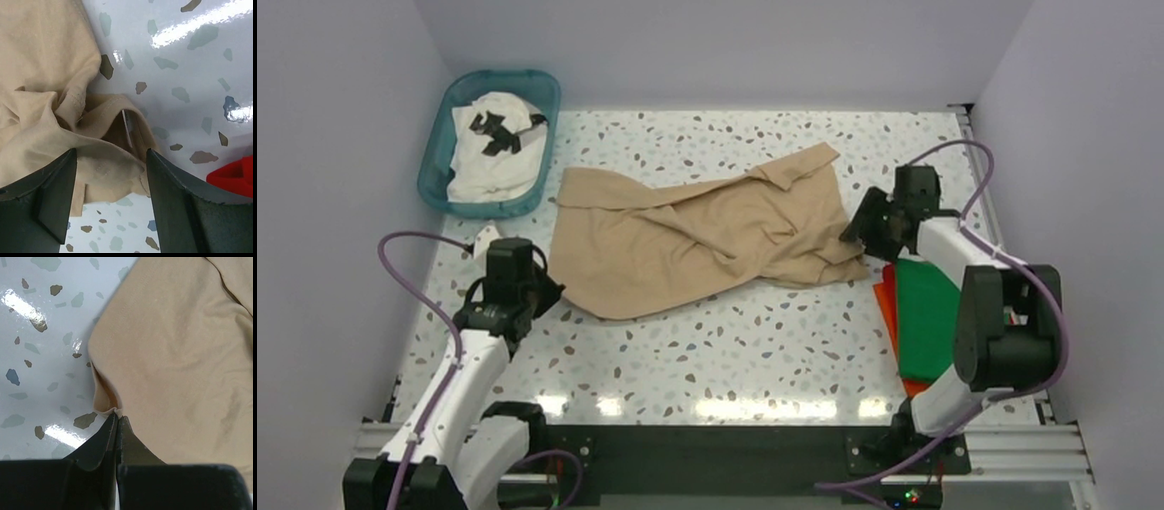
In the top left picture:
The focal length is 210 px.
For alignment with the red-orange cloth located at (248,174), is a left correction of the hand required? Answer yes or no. No
